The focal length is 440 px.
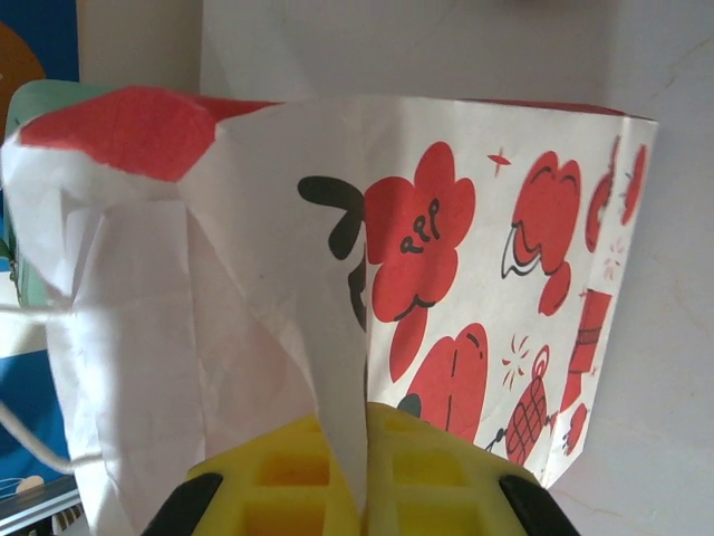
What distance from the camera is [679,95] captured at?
0.24 m

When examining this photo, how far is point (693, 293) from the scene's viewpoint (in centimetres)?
24.3

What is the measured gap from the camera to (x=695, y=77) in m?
0.23

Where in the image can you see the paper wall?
[469,246]

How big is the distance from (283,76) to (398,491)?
48.3 centimetres

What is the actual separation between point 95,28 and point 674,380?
71.3 cm

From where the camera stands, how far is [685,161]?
239mm

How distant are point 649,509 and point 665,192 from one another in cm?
19.5

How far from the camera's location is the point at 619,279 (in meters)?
0.26

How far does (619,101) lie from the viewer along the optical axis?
0.26 metres

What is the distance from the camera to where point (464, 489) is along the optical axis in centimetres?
6.0

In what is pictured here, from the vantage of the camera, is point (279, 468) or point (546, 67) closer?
point (279, 468)

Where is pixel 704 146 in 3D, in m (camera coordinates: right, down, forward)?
(0.187, -0.065, 0.233)

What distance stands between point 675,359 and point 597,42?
0.19 meters

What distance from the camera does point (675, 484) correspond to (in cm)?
25.9

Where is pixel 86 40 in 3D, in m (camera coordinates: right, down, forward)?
(-0.345, -0.292, 0.558)

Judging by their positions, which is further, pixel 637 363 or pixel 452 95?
pixel 452 95
